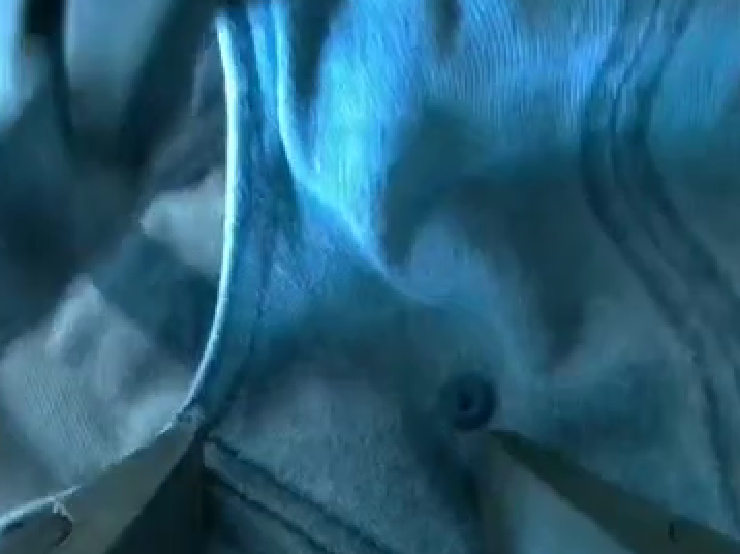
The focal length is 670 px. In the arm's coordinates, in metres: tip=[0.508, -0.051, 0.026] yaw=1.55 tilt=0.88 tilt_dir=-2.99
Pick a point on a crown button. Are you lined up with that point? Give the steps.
Crown button: at (466, 404)
Going straight down, the gripper lands at: (354, 463)
Error right in the image ~ 0.018 m
Error up in the image ~ 0.007 m
Image right, in the arm's axes = (cos(yaw), sin(yaw)) = (cos(1.55), sin(1.55)) = (0.021, 1.000)
Image up, in the arm's axes = (-sin(yaw), cos(yaw)) = (-1.000, 0.021)
Move = error right * image right + error up * image up = 0.018 * (0.021, 1.000) + 0.007 * (-1.000, 0.021) = (-0.007, 0.018) m
Goal = tip + move = (0.508, -0.051) + (-0.007, 0.018) = (0.501, -0.033) m
Distance to move = sqrt((-0.007)**2 + 0.018**2) = 0.019 m
Lined up (within 0.02 m)? 0.019 < 0.02, so yes
